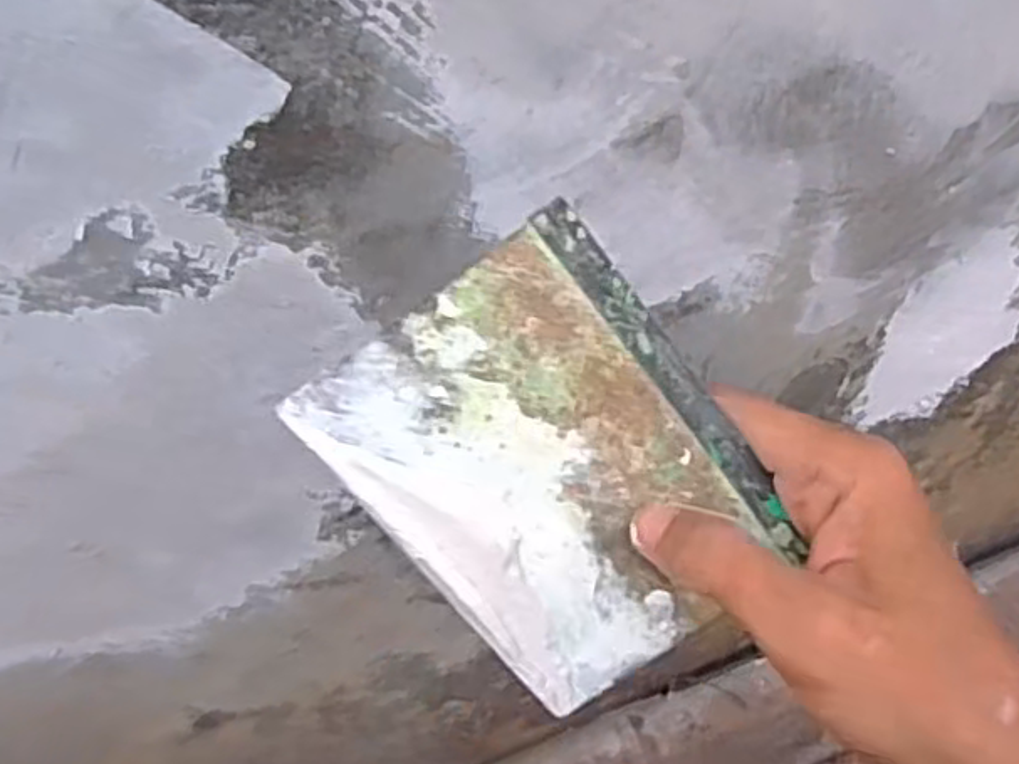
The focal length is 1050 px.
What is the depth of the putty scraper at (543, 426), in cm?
27.3
